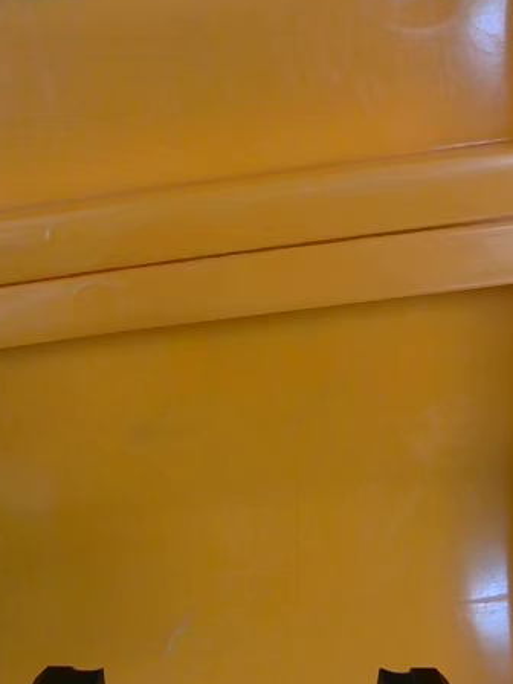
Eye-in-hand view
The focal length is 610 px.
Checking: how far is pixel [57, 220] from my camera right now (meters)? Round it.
approximately 0.15 meters
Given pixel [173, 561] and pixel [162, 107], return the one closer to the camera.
pixel [162, 107]
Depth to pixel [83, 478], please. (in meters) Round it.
approximately 0.23 meters
